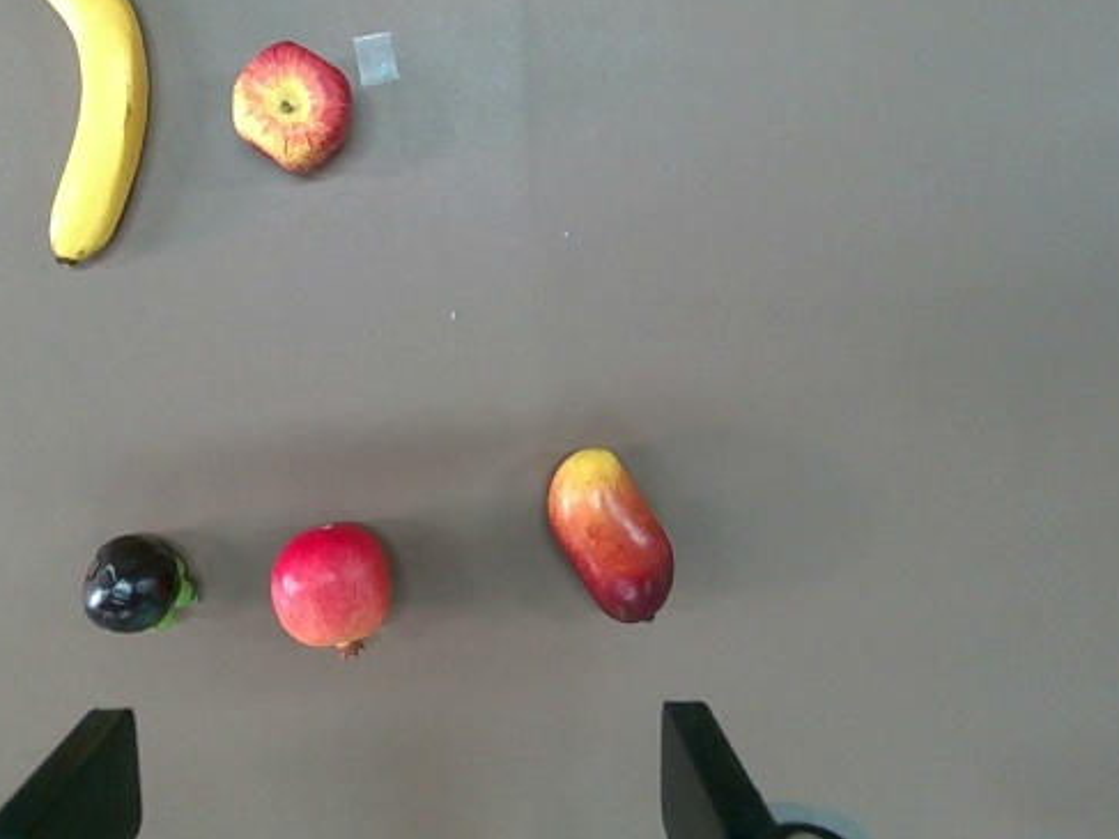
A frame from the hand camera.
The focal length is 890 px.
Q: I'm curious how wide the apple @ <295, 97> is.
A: roughly 7 cm
